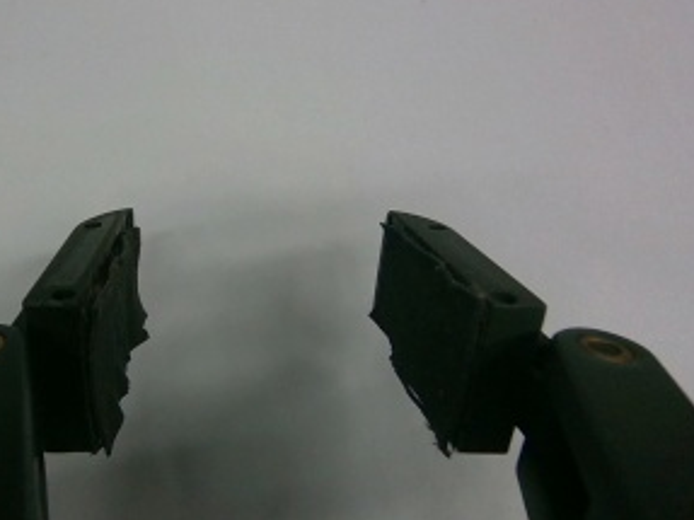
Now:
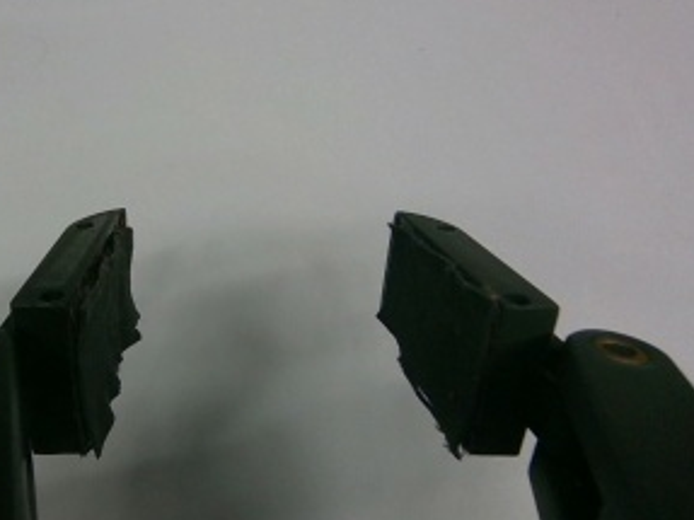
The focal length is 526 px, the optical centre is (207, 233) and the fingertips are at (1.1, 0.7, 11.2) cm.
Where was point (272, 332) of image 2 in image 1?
[271, 320]
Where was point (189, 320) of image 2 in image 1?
[191, 307]
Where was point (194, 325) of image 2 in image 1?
[196, 312]
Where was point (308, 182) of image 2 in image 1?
[306, 162]
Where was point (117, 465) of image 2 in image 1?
[119, 458]
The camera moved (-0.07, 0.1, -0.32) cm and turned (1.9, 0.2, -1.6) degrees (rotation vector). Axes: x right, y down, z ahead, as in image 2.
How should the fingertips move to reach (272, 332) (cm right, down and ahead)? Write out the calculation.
In image 1: (271, 320)
Lens distortion: small
Corrected for the turn = (271, 320) rotated by (-1.9, -0.2, 1.6) degrees = (267, 340)
Shift in y = 340 - 332 = 8 px, too small to triangulate
Depth by eye ≈ 13.5 cm
Right of the camera = (x - centre x) × depth / focal length = (272 - 207) × 13.5 / 526 = 1.7 cm
Down from the camera = (y - centre y) × depth / focal length = (332 - 233) × 13.5 / 526 = 2.5 cm
Offset = (right, down, depth) - fingertips = (1.7, 2.5, 13.5) - (1.1, 0.7, 11.2) = (0.6, 1.8, 2.3) cm
Between the fingers? no
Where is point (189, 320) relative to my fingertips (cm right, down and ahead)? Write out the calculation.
In image 1: (191, 307)
Lens distortion: small
Corrected for the turn = (191, 307) rotated by (-1.9, -0.2, 1.6) degrees = (187, 324)
Shift in y = 324 - 320 = 4 px, too small to triangulate
Depth by eye ≈ 13.6 cm
Right of the camera = (x - centre x) × depth / focal length = (189 - 207) × 13.6 / 526 = -0.5 cm
Down from the camera = (y - centre y) × depth / focal length = (320 - 233) × 13.6 / 526 = 2.2 cm
Offset = (right, down, depth) - fingertips = (-0.5, 2.2, 13.6) - (1.1, 0.7, 11.2) = (-1.6, 1.5, 2.4) cm
Between the fingers? no
